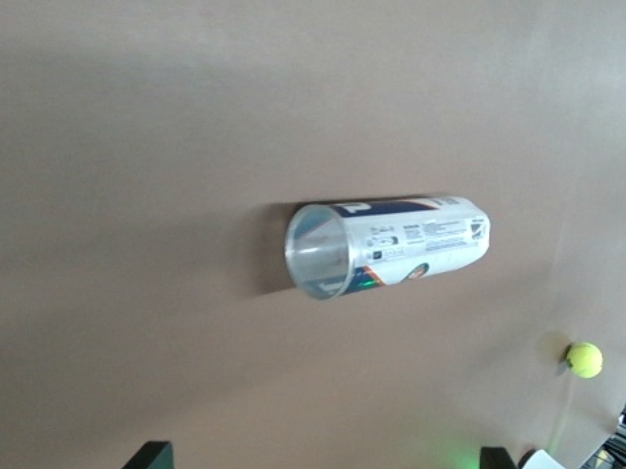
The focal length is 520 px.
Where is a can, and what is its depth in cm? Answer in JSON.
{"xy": [347, 247], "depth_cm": 39.9}
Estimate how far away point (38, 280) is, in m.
0.304
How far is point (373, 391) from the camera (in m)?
0.585
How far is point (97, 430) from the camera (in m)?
0.359
